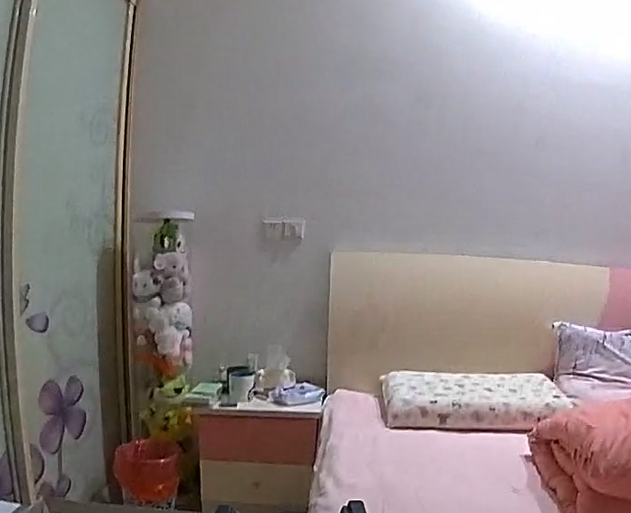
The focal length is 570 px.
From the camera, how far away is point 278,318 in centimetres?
228.4

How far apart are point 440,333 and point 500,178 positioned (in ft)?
2.287

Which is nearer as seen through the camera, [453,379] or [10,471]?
[10,471]

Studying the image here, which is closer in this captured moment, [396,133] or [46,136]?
[46,136]

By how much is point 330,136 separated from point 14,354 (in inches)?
57.83

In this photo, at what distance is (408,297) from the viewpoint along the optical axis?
2191mm

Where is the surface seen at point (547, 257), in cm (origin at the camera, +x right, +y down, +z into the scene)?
(95.7, -2.7, 222.2)

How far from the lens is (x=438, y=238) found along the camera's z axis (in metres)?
2.258

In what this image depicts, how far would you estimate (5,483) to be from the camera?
1386mm

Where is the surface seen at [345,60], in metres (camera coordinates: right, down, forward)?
(0.131, -0.842, 2.319)

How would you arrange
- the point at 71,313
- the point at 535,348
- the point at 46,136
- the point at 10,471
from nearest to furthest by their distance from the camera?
the point at 10,471, the point at 46,136, the point at 71,313, the point at 535,348

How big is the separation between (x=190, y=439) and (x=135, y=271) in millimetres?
696

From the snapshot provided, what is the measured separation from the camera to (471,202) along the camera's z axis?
2258mm

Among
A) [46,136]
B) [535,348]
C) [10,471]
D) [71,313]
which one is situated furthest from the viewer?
[535,348]

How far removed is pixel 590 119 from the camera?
223.9cm

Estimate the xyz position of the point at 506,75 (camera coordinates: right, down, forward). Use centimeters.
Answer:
(81.4, -81.1, 227.2)

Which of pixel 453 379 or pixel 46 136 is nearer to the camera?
pixel 46 136

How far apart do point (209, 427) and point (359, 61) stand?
62.83 inches

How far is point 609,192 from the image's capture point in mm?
2219

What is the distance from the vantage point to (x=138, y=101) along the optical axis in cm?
237.0

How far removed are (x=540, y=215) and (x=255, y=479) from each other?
1.552 m

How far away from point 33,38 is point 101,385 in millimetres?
1329

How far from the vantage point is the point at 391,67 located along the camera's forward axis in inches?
90.76
